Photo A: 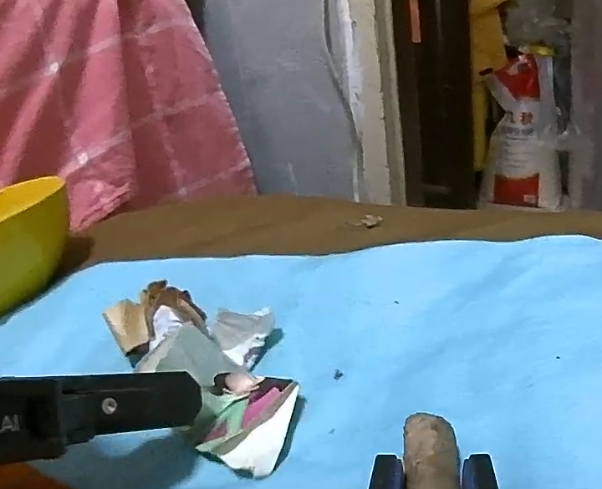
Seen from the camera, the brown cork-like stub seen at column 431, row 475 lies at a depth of 109 mm.
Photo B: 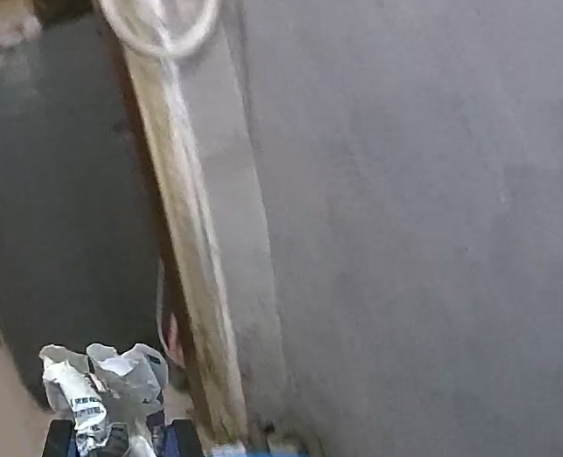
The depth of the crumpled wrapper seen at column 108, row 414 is 115 mm.
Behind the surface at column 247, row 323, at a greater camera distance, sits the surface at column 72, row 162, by 163 mm.
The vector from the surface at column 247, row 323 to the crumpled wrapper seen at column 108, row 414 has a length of 832 mm.
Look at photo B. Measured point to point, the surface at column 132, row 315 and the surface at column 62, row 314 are 169 mm apart.
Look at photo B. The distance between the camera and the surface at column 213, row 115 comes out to 835 mm.
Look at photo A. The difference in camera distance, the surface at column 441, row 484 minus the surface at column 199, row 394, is -71 mm.
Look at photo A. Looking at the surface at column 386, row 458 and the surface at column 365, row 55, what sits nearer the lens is the surface at column 386, row 458.
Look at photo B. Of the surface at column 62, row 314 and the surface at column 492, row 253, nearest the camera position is the surface at column 492, row 253.
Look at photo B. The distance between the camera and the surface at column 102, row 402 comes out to 114 mm.
